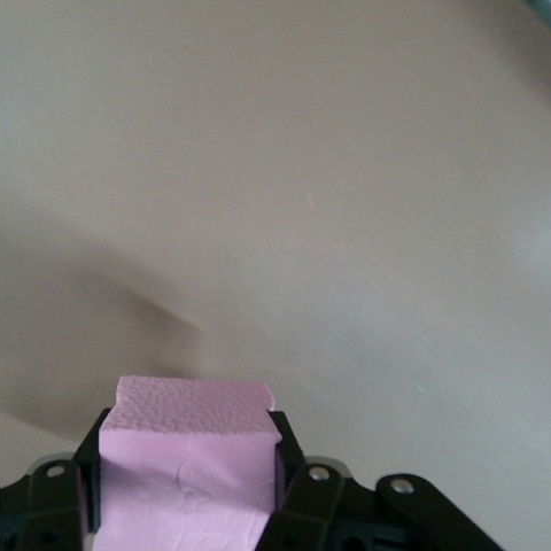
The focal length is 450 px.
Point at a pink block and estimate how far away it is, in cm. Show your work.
Location: (186, 444)
Opposite edges: (101, 462), (274, 471)
Size in the image = sqrt((274 - 101)^2 + (471 - 462)^2) = 173 px
Physical size ≈ 5.0 cm
Distance = focal length * physical size / size in the image = 450 * 5.0 / 173 = 13.0 cm
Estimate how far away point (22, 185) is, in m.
0.20
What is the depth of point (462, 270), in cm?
25.4
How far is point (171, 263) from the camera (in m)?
0.22
